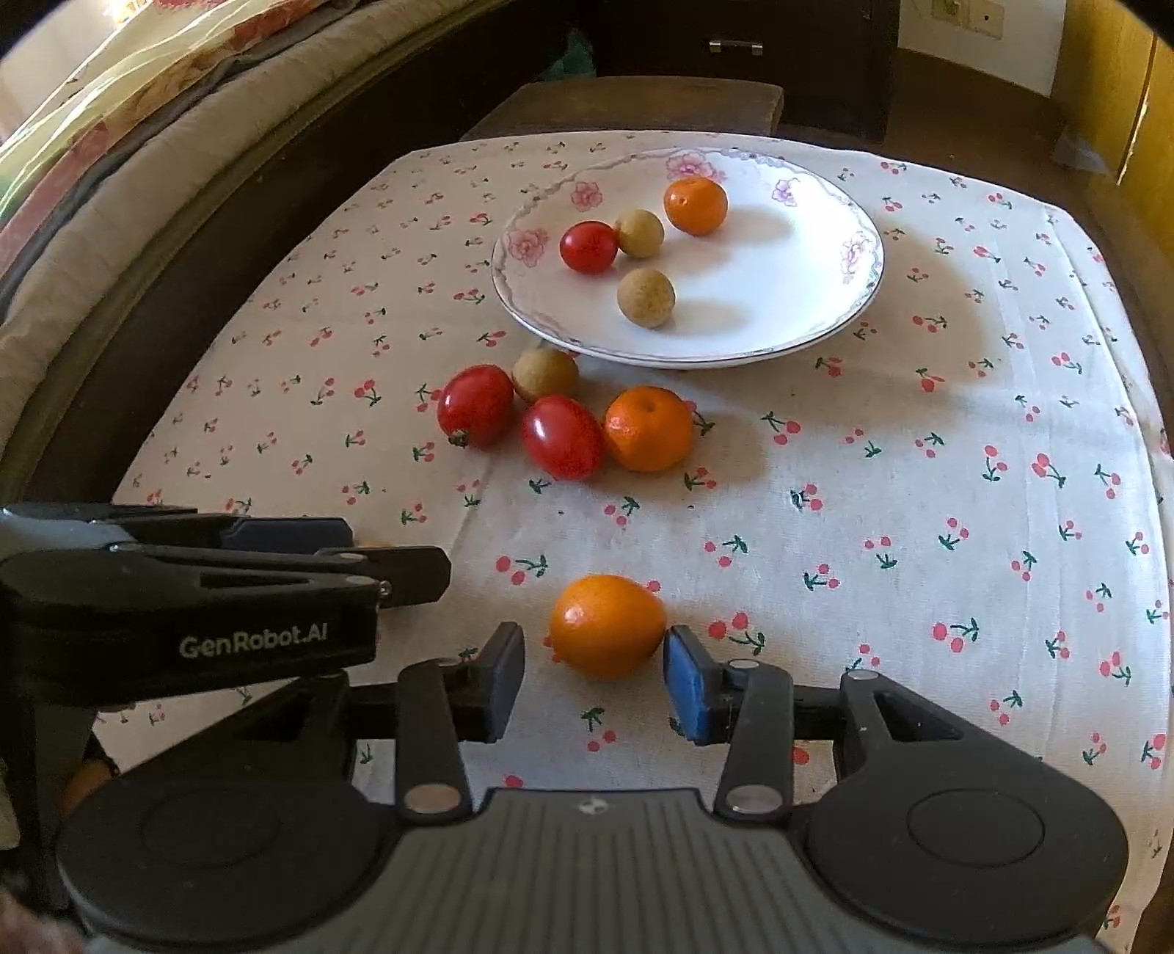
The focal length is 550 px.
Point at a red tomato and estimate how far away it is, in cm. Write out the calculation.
Location: (560, 432)
Edges: (531, 406), (596, 470)
Size in pixels = √((596 - 531)² + (470 - 406)²) = 91 px
Real size ≈ 3.4 cm
Depth = focal length · real size / size in pixels = 550 · 3.4 / 91 = 20.5 cm
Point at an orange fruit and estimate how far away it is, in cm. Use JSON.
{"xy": [609, 624], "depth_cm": 14.3}
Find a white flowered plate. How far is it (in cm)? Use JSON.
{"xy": [792, 266], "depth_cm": 23.7}
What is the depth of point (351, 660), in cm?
11.4
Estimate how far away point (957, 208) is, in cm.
25.1
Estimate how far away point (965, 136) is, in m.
0.697
